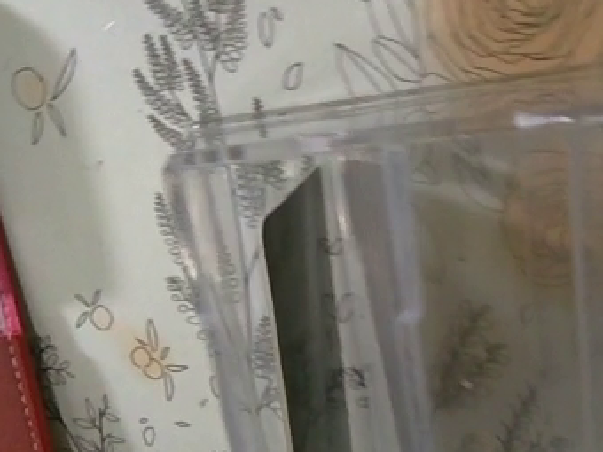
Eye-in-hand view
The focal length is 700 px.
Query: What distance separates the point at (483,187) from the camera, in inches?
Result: Along the camera's viewing axis, the point at (483,187) is 5.2 inches out.
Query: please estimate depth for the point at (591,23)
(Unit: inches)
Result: From the lens, the point at (591,23) is about 4.8 inches away.
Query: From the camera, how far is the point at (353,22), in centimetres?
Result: The range from the camera to the point at (353,22) is 13.2 centimetres.
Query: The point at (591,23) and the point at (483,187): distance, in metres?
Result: A string stretched from the point at (591,23) to the point at (483,187) would measure 0.035 metres.
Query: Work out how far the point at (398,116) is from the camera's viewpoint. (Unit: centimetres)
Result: From where the picture was taken, the point at (398,116) is about 13.4 centimetres away.
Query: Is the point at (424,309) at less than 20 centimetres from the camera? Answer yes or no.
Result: yes
